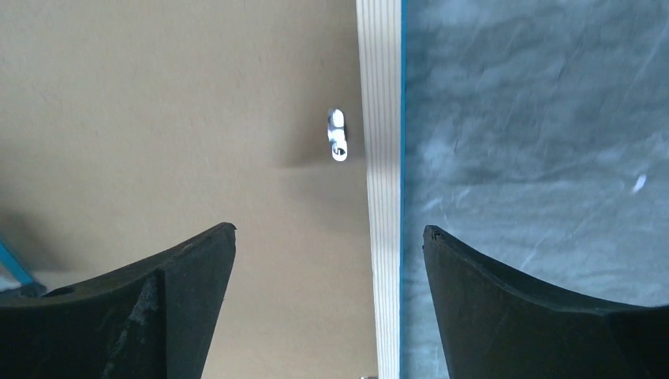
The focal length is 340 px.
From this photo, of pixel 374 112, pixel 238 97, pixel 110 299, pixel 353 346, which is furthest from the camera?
pixel 353 346

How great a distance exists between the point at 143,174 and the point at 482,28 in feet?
0.632

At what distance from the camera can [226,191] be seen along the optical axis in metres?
0.196

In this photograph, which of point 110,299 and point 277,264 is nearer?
point 110,299

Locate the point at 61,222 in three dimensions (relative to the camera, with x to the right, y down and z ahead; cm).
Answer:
(-20.5, 2.5, 24.8)

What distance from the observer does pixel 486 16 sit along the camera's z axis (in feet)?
0.414

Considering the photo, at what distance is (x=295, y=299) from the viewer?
9.65 inches

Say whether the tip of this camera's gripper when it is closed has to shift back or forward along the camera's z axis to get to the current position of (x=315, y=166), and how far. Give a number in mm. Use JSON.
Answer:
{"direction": "forward", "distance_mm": 27}

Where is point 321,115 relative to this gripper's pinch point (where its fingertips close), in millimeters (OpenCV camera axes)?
(-3, -52, 9)

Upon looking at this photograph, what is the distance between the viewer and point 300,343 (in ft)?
0.905

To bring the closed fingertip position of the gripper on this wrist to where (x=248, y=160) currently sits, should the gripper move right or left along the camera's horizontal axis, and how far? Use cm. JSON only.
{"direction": "left", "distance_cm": 4.3}

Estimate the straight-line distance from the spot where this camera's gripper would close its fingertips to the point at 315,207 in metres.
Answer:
0.045

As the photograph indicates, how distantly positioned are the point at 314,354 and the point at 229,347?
79mm

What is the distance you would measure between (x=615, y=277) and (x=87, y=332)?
221 millimetres

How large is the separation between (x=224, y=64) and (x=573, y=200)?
172mm

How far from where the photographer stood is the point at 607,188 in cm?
15.1

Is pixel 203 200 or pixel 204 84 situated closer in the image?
pixel 204 84

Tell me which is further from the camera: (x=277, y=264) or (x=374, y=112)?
(x=277, y=264)

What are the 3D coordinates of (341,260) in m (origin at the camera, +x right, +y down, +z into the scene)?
(0.000, 0.045, 0.214)

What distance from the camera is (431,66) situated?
0.140 meters

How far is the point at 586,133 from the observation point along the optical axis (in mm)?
140

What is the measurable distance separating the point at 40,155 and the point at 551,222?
11.79 inches

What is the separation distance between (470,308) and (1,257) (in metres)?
0.371

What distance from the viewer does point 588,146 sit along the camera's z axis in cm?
14.3

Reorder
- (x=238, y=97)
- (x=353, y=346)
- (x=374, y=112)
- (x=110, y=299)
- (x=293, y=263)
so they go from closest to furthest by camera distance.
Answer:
(x=110, y=299)
(x=374, y=112)
(x=238, y=97)
(x=293, y=263)
(x=353, y=346)

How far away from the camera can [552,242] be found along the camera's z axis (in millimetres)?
172

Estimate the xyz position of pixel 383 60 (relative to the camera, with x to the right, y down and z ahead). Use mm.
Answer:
(15, -44, 119)
